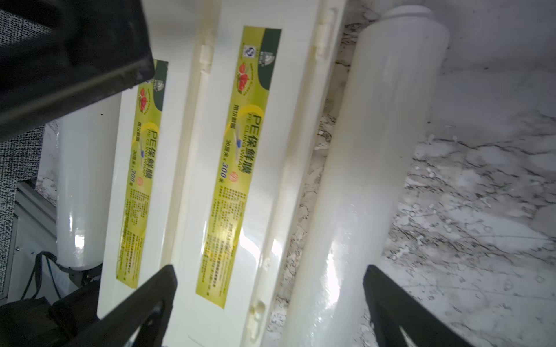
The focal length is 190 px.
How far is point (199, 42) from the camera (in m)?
0.154
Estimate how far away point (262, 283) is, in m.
0.159
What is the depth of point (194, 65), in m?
0.157
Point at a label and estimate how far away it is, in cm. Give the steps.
Position in the image: (259, 40)
Edges: (210, 301), (262, 27)
Size in the image = sqrt((262 - 210)^2 + (301 - 27)^2) = 279 px
Real size ≈ 20.8 cm
Distance = focal length * real size / size in the image = 190 * 20.8 / 279 = 14.2 cm
